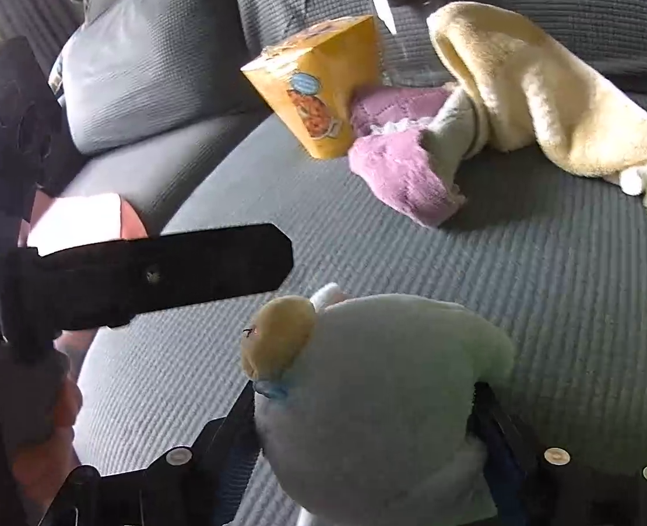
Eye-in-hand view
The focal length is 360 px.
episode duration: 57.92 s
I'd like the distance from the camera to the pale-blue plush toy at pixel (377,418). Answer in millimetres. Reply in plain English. Maybe 85 mm.
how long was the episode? The episode lasted 57.92 s.
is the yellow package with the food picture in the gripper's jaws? No, the yellow package is sitting farther back, away from the jaws.
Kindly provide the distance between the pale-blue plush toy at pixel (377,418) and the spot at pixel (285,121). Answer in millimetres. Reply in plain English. Best guess: 306 mm.
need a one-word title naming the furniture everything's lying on Sofa
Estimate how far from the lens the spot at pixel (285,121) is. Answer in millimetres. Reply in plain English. 329 mm from the camera.
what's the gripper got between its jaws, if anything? a pale, rounded plush toy
